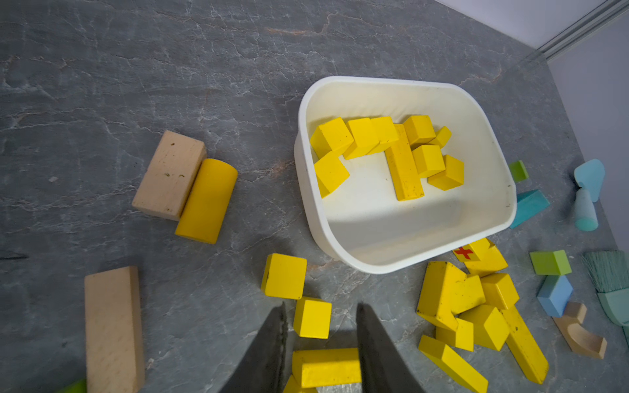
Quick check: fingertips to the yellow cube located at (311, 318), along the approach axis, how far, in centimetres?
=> ~5.4 centimetres
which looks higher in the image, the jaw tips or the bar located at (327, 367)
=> the jaw tips
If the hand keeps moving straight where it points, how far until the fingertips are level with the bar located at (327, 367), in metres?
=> ~0.032 metres
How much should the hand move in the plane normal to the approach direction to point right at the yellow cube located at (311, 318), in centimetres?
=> 0.4 centimetres left, then 7.6 centimetres down
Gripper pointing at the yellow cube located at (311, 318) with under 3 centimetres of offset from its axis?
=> nope
